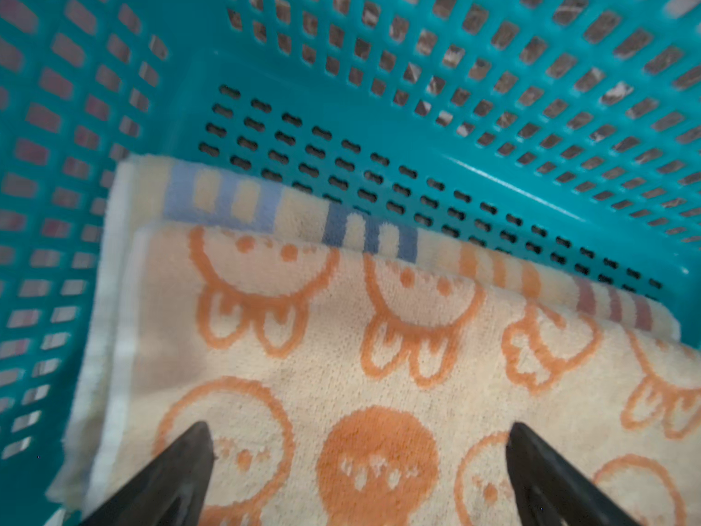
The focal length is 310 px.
* **the lettered towel at (x=222, y=199) camera distance (metres):** 0.113
* **the blue basket at (x=499, y=108) depth (from camera) (metres):** 0.117
* **the face towel at (x=404, y=370) z-depth (metres):** 0.113
* **camera range to the spot at (x=8, y=494) (metres):** 0.116
* **the spot at (x=140, y=358) observed depth (metres):** 0.102
* **camera-nearest of the spot at (x=560, y=91) and the spot at (x=348, y=183):** spot at (x=560, y=91)
* **the spot at (x=120, y=363) depth from viewpoint (metres):** 0.102
* **the spot at (x=352, y=107) z distance from camera (metres):** 0.135
